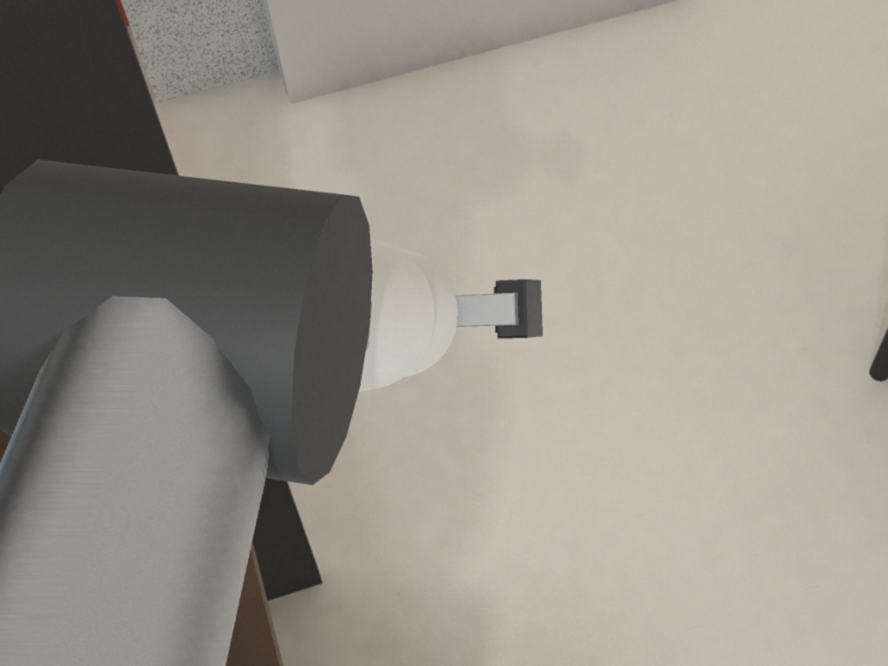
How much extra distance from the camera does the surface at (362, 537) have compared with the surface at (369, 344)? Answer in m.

1.173m, approximately.

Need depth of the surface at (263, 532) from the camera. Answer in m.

I'd say 1.423m.

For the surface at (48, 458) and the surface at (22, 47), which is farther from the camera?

I think the surface at (22, 47).

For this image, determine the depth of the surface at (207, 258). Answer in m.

Somewhere near 0.340m.

